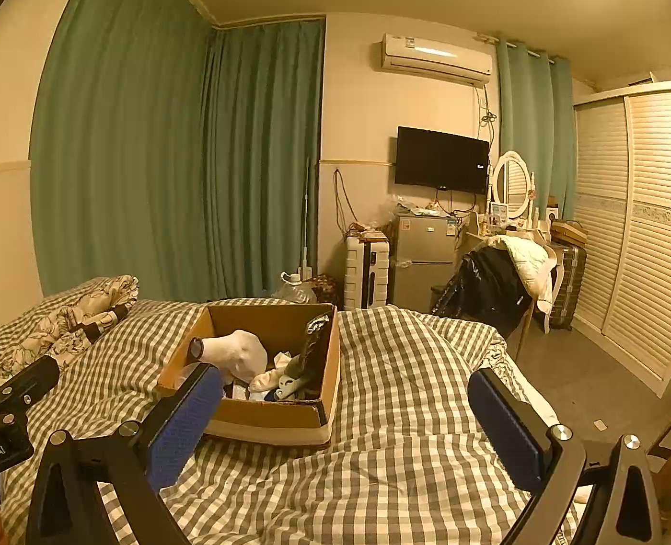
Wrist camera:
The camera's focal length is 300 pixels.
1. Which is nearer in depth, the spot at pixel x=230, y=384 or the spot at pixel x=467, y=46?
the spot at pixel x=230, y=384
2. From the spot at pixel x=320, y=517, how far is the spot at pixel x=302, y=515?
~25 mm
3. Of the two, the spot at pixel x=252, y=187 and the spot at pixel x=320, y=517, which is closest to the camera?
the spot at pixel x=320, y=517
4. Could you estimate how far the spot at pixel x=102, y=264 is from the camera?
~1055 mm
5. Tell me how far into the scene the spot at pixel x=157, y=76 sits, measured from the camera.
~1223 mm
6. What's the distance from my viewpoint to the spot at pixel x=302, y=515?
~209 mm
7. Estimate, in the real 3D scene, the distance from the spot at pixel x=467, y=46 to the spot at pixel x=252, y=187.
~2180 mm
